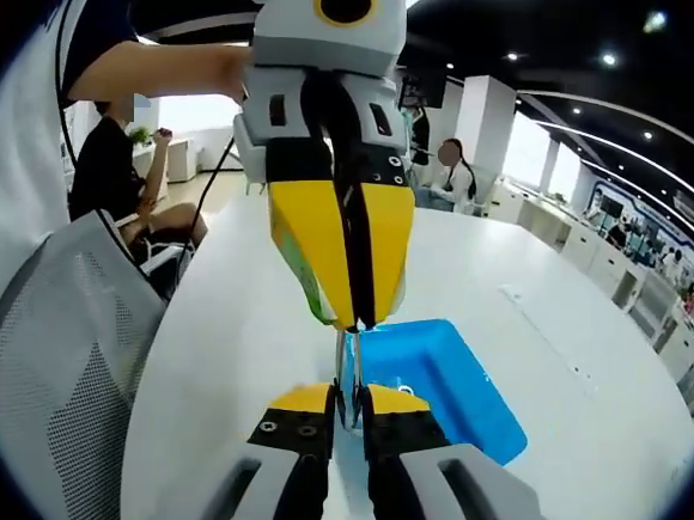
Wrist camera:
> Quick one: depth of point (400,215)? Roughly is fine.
Roughly 9 centimetres.
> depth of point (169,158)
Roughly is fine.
The depth is 296 centimetres.
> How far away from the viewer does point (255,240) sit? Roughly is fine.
About 46 centimetres from the camera.
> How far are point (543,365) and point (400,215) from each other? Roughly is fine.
Estimated: 37 centimetres.
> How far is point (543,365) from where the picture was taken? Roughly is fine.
That's 27 centimetres.
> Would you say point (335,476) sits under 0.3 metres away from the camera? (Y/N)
Y
